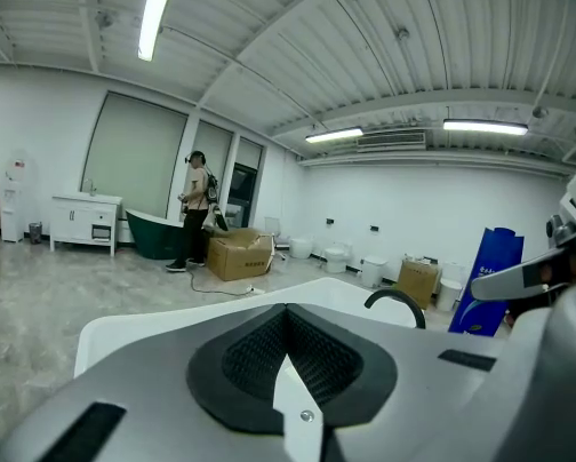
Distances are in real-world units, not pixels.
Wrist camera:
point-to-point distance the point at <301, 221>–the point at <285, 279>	2.42 m.
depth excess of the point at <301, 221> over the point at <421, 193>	1.98 m.
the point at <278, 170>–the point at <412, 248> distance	3.48 m.
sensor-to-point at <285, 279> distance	2.68 m.
